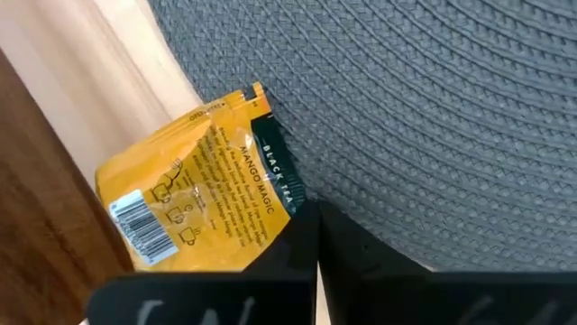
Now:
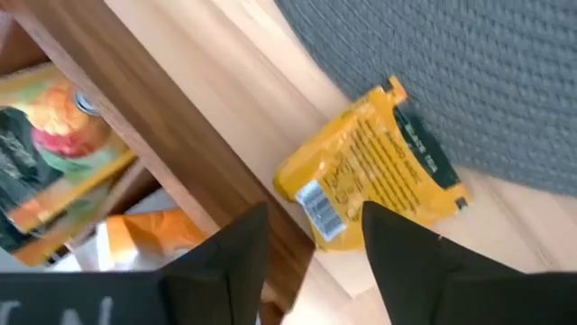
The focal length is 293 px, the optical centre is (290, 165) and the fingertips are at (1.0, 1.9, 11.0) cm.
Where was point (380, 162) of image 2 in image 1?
[230, 181]
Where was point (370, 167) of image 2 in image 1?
[218, 184]
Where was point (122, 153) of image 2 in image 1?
out of view
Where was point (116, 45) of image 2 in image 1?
out of view
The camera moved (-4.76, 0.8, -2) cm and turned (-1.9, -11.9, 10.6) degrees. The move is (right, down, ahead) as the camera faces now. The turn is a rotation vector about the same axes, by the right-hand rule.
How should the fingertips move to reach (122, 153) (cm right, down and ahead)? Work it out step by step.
In image 1: out of view, so can't triangulate
Depth by eye ≈ 13.1 cm
Right of the camera = (x − centre x) × depth / focal length = (122 − 290) × 13.1 / 293 = -7.5 cm
Down from the camera = (y − centre y) × depth / focal length = (153 − 165) × 13.1 / 293 = -0.5 cm
Offset = (right, down, depth) − fingertips = (-7.5, -0.5, 13.1) − (1.0, 1.9, 11.0) = (-8.5, -2.4, 2.1) cm
Would the fingertips close on that exact spot? no
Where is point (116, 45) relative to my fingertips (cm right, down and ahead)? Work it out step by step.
In image 1: out of view, so can't triangulate
Depth by eye ≈ 14.0 cm
Right of the camera = (x − centre x) × depth / focal length = (116 − 290) × 14.0 / 293 = -8.3 cm
Down from the camera = (y − centre y) × depth / focal length = (45 − 165) × 14.0 / 293 = -5.7 cm
Offset = (right, down, depth) − fingertips = (-8.3, -5.7, 14.0) − (1.0, 1.9, 11.0) = (-9.3, -7.6, 3.0) cm
Would the fingertips close on that exact spot? no
